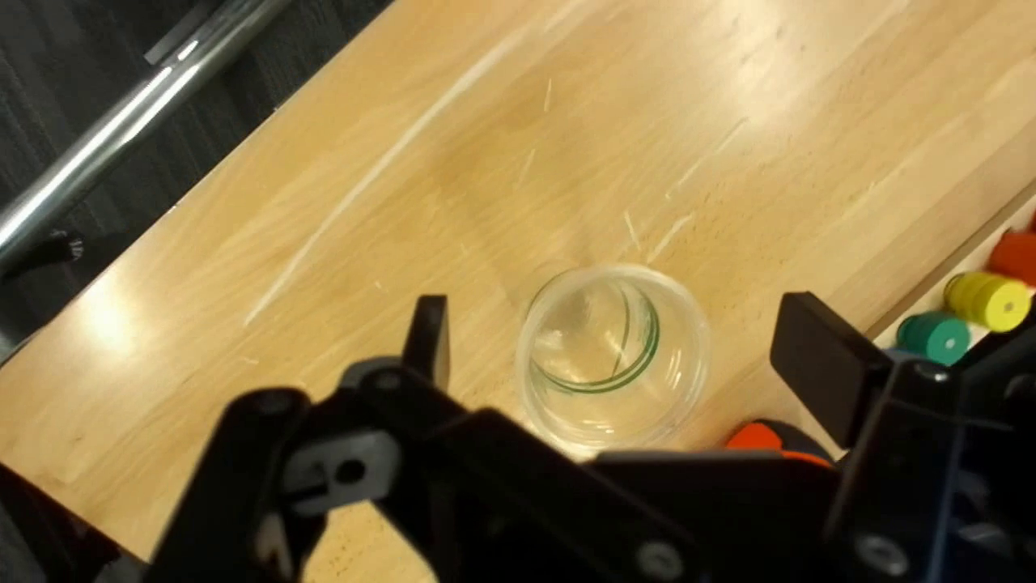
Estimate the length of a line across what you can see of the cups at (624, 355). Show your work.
Real size: about 12.8 cm
Endpoints: (515, 375), (708, 341)
Size in pixels = sqrt((708 - 515)^2 + (375 - 341)^2) = 196 px
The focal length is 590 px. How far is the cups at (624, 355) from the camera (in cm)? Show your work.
Depth = focal length * real size / size in pixels = 590 * 12.8 / 196 = 38.5 cm
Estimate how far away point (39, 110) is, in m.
1.10
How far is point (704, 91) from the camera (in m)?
0.35
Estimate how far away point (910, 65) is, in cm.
37.2
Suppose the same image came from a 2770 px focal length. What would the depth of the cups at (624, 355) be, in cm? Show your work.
Depth = focal length * real size / size in pixels = 2770 * 12.8 / 196 = 180.9 cm
